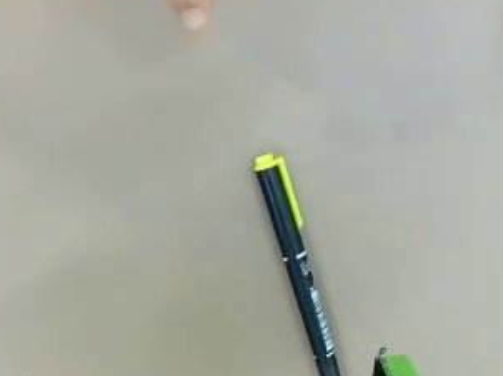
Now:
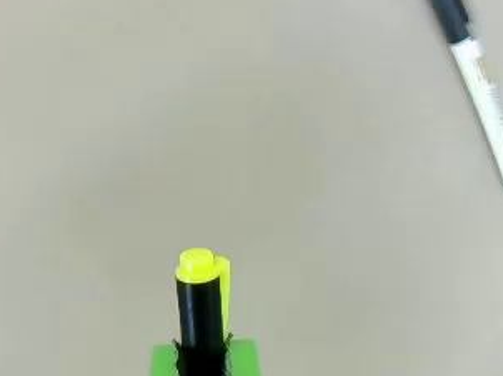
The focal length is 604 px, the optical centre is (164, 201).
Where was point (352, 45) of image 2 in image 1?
[463, 114]
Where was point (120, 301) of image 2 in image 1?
out of view
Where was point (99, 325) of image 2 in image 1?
out of view
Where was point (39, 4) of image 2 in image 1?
[137, 52]
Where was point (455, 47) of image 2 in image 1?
out of view
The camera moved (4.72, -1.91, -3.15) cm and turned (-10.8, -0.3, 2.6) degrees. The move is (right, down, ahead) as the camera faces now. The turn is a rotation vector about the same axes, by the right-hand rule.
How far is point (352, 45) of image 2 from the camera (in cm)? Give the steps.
Same point in image 1: (463, 114)
Lens distortion: too large to triangulate
Depth ≈ 27.3 cm
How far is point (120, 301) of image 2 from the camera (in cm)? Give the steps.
Same point in image 1: out of view, so can't triangulate
Depth ≈ 34.6 cm
